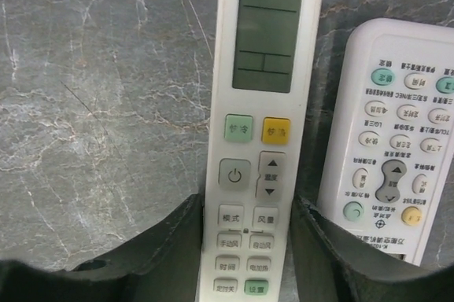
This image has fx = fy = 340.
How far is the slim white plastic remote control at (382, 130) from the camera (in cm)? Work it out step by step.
True span ≈ 4.9 cm
Endpoints: (334, 116), (453, 151)
Span in pixels = √((453 - 334)² + (151 - 116)²) = 124 px
Distance = focal length × true span / span in pixels = 340 × 4.9 / 124 = 13.4 cm
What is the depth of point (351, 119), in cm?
12.6
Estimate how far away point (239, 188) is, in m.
0.13
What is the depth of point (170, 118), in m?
0.14
